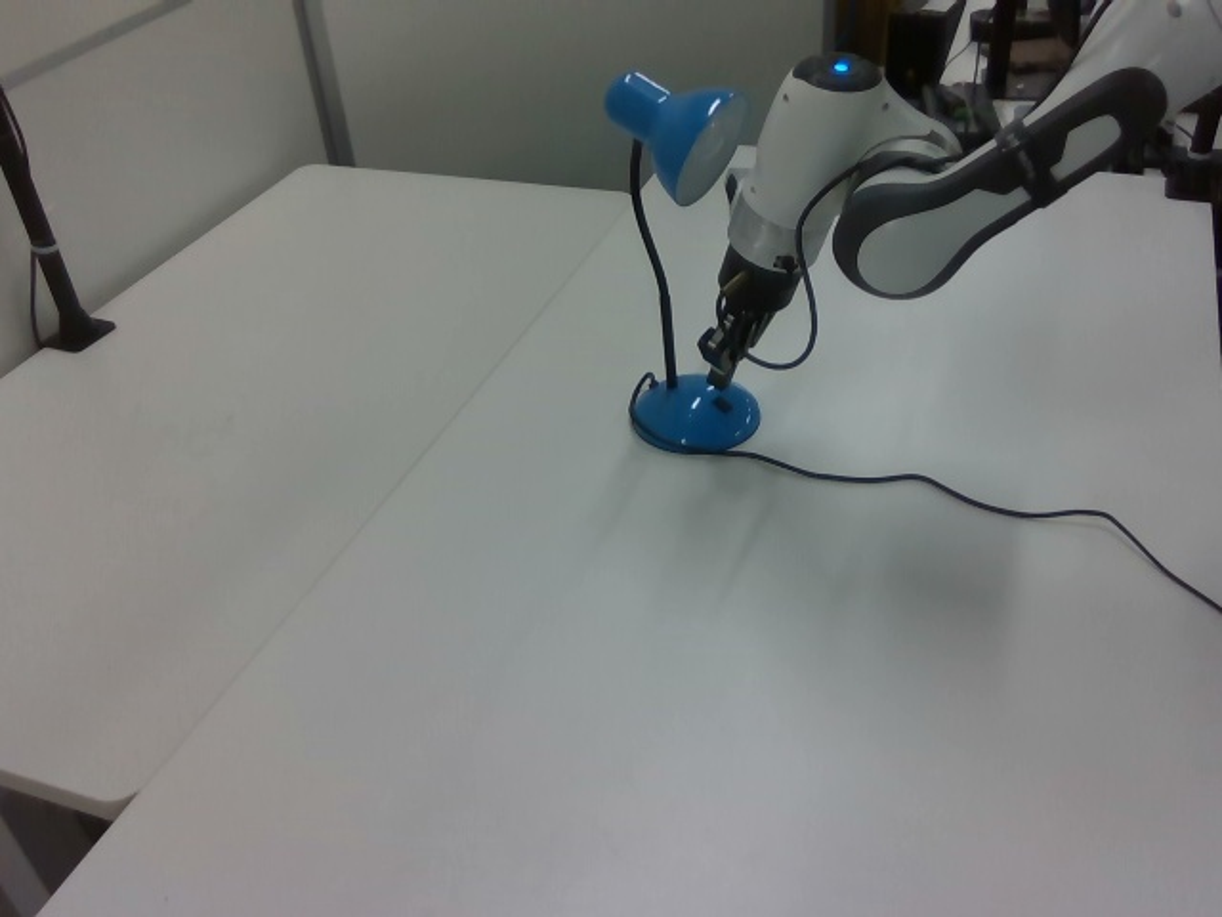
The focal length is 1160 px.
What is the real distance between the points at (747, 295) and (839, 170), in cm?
15.2
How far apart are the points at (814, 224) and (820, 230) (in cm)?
1.2
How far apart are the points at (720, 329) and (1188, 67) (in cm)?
44.2
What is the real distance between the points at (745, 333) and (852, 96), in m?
0.268
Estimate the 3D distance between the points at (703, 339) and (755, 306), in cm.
5.8
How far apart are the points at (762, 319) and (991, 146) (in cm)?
31.6
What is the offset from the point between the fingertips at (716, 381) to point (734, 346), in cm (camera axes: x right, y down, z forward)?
1.1, -3.0, -6.0
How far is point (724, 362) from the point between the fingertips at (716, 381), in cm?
7.4
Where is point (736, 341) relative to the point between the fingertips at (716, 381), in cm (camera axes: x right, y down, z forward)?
1.2, -3.4, -7.2
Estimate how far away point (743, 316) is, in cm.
109.9
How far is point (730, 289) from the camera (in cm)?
108.6
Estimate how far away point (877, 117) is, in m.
0.948
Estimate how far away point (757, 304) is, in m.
1.082
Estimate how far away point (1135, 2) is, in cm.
82.9
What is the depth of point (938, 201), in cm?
88.5
